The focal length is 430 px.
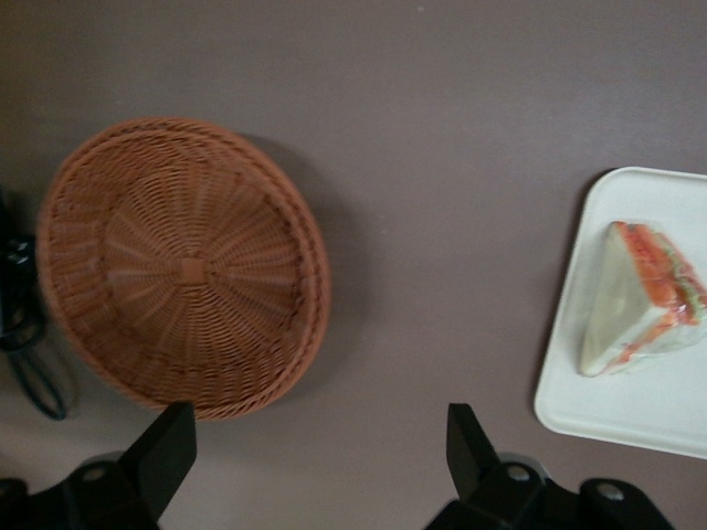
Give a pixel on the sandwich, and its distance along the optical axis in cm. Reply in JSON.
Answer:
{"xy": [641, 299], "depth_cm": 33.6}

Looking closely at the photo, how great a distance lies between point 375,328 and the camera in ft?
1.457

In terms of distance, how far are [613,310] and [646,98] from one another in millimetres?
184

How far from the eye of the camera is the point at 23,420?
540 millimetres

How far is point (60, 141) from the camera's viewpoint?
0.442 metres

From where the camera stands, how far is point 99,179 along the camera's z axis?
0.408 metres

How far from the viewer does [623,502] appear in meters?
0.092

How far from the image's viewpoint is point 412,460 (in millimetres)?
477

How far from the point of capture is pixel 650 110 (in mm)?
362

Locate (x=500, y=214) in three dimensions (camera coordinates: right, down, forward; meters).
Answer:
(0.135, -0.052, 0.400)

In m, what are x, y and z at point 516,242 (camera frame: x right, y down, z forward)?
(0.151, -0.027, 0.404)

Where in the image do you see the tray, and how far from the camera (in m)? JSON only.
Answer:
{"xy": [652, 410], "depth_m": 0.423}

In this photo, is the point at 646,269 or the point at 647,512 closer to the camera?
the point at 647,512

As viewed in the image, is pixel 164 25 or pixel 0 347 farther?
pixel 0 347

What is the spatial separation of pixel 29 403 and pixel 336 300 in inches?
16.58

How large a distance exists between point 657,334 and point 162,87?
0.491m

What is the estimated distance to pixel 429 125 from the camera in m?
0.389

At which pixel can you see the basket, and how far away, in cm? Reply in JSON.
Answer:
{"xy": [182, 266], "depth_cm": 44.2}

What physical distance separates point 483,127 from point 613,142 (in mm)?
113

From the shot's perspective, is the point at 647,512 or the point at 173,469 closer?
the point at 647,512
